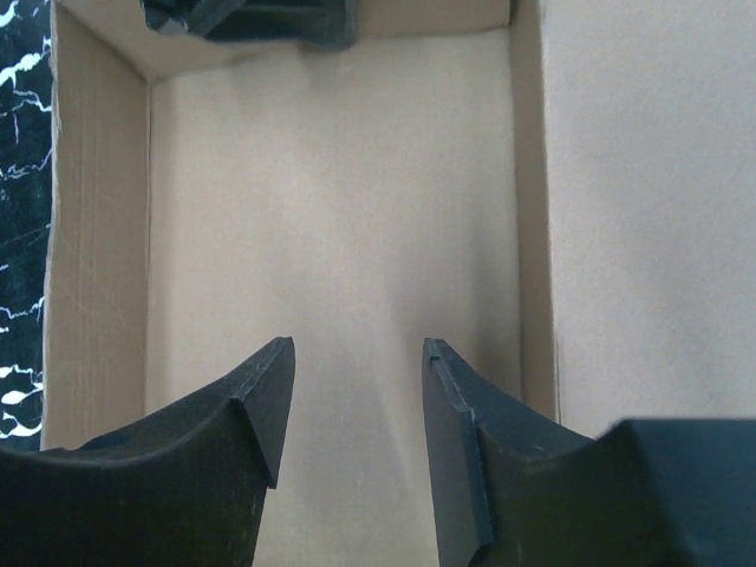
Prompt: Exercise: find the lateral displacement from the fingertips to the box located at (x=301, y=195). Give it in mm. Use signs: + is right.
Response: -28

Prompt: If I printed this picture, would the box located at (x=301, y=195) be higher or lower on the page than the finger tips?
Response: higher

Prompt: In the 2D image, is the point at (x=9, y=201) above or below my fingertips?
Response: above

